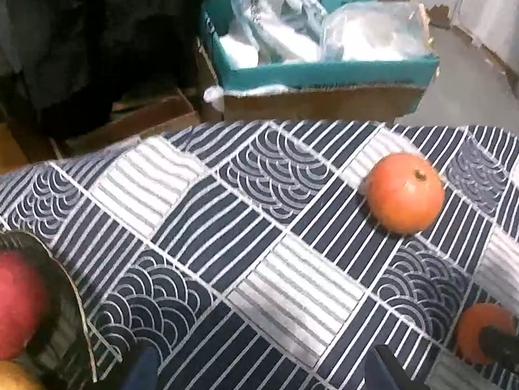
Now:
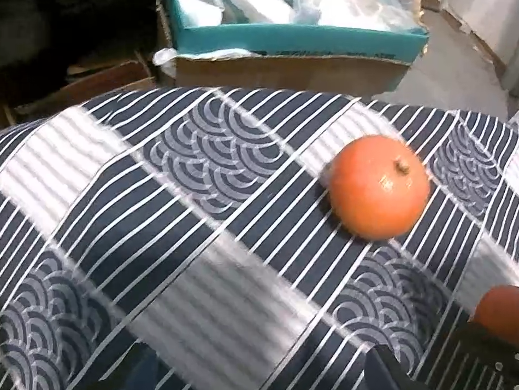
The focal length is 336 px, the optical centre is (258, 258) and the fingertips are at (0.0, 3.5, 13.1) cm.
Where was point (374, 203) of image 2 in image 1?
[402, 206]
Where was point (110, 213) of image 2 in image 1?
[200, 219]
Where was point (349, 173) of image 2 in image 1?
[381, 184]
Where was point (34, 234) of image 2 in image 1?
[130, 237]
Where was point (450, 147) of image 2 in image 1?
[461, 158]
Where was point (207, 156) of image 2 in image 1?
[270, 175]
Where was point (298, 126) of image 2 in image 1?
[338, 149]
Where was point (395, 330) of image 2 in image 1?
[427, 305]
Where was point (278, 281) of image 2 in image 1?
[333, 269]
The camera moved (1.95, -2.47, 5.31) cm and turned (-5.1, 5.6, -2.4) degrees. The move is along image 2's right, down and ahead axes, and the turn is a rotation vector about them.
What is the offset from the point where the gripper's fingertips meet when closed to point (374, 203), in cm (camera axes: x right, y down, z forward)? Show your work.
In image 1: (402, 206)
Lens distortion: too large to triangulate
Depth by eye ~ 16.7 cm
Right of the camera ~ 6.1 cm
Down from the camera ~ -2.9 cm
From the fingertips = (right, down, depth) - fingertips = (6.1, -2.9, 16.7) - (0.0, 3.5, 13.1) = (6.1, -6.4, 3.6) cm
If I closed now, would that point be between the fingertips? no
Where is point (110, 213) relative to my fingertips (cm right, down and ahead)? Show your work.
In image 1: (200, 219)
Lens distortion: too large to triangulate
Depth by eye ~ 17.1 cm
Right of the camera ~ -8.2 cm
Down from the camera ~ -2.5 cm
From the fingertips = (right, down, depth) - fingertips = (-8.2, -2.5, 17.1) - (0.0, 3.5, 13.1) = (-8.2, -6.0, 4.0) cm
If I closed now, would that point be between the fingertips? no
